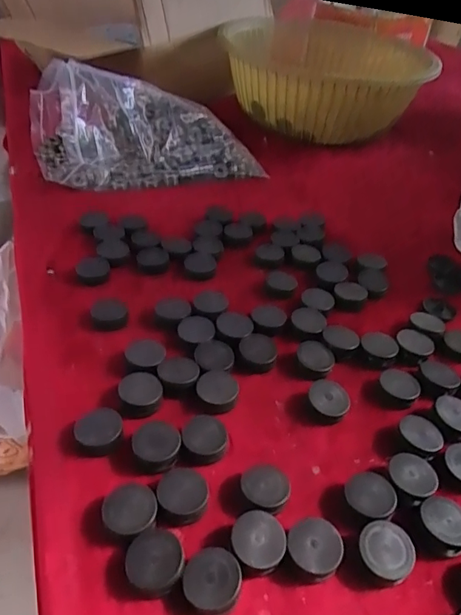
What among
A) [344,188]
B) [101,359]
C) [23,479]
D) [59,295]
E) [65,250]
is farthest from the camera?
[23,479]

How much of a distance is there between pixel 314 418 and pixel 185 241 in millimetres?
246

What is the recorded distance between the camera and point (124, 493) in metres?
0.306

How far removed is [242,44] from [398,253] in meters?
0.540

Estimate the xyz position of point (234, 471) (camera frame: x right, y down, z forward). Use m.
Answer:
(0.003, 0.116, 0.338)

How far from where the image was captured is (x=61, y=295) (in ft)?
1.482

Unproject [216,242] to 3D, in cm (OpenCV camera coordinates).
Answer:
(-1.5, -7.1, 52.5)

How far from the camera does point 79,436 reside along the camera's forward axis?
332mm

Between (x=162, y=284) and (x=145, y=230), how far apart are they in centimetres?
8.0

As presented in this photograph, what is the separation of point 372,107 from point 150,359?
1.785ft

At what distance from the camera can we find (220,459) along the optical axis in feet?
1.121

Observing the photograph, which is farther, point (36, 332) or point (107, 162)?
point (107, 162)

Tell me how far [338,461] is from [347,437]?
0.073 ft

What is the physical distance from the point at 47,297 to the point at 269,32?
73.4 centimetres

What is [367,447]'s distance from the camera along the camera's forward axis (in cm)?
36.2

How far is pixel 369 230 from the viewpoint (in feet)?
2.316

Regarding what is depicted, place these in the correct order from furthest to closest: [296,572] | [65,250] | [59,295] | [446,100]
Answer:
[446,100]
[65,250]
[59,295]
[296,572]

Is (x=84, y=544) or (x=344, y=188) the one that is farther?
(x=344, y=188)

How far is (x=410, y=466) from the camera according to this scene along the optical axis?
334 millimetres

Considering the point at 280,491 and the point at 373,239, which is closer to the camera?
the point at 280,491

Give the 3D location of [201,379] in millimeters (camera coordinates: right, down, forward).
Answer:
(-23, 58, 380)

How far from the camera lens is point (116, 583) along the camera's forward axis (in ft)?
0.912

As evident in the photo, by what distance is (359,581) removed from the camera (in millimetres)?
290
